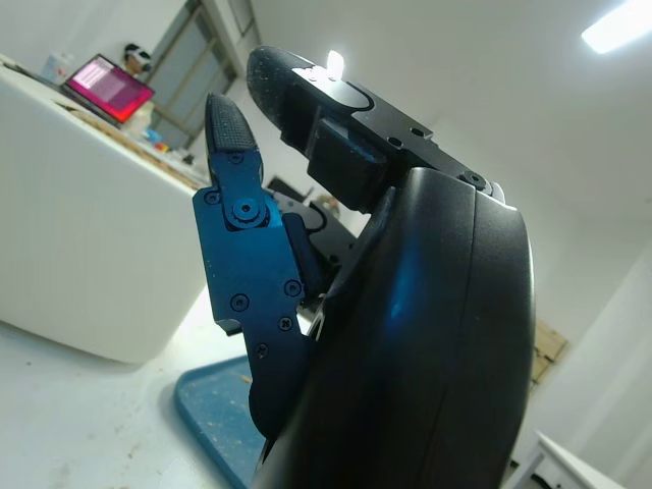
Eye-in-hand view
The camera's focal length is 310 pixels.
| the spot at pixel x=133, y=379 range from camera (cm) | 24.8 |
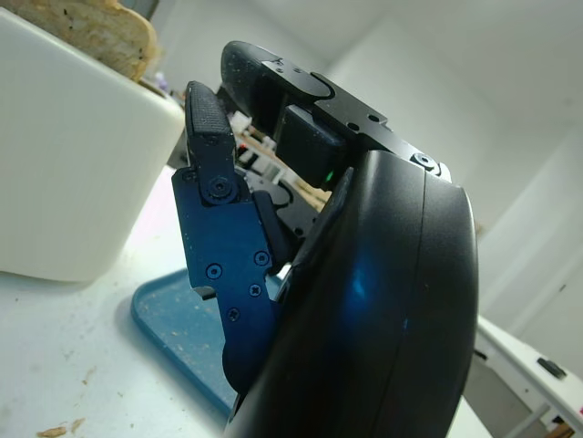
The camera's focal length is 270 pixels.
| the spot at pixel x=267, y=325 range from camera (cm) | 7.1 |
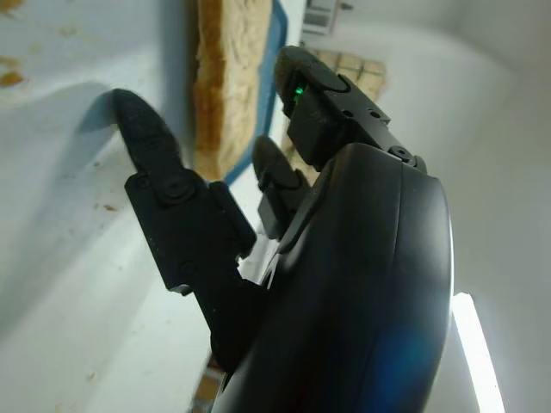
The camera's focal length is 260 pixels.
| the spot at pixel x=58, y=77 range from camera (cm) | 8.2 |
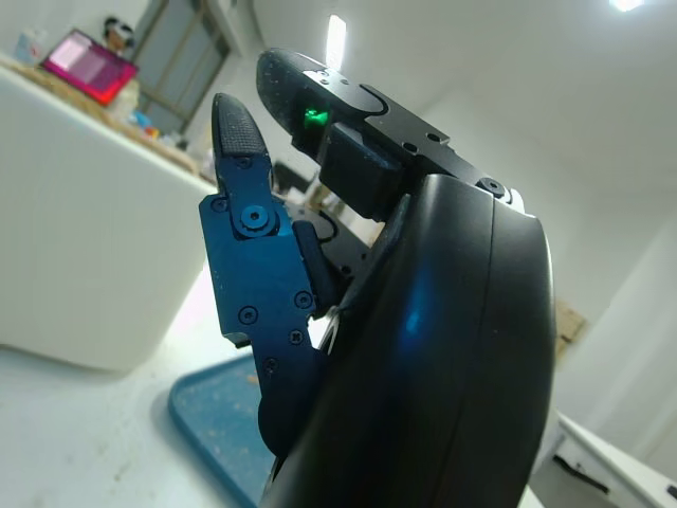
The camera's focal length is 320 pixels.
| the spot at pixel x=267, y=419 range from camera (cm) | 6.9 |
